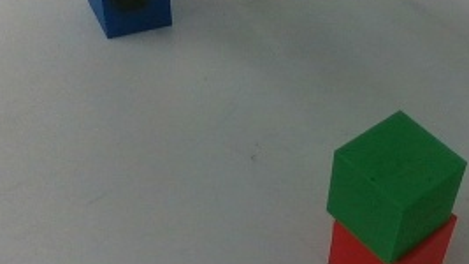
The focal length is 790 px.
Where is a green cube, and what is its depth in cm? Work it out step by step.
Pixel: (397, 169)
Opposite edges: (350, 231), (434, 137)
Apparent size = sqrt((434 - 350)^2 + (231 - 137)^2) = 126 px
Physical size ≈ 6.7 cm
Distance = focal length * physical size / apparent size = 790 * 6.7 / 126 = 42.0 cm
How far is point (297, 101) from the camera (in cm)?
56.9
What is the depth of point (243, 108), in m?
0.557
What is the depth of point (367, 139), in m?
0.406
